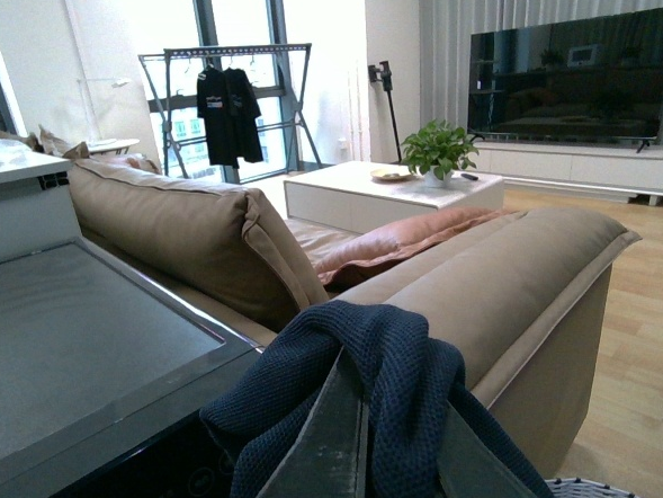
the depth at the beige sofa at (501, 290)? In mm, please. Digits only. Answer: 722
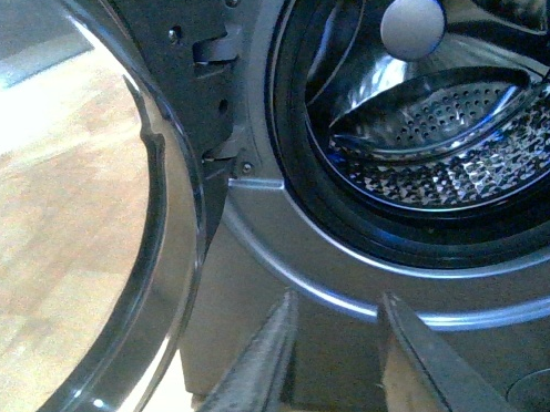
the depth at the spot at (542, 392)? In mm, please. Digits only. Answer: 554
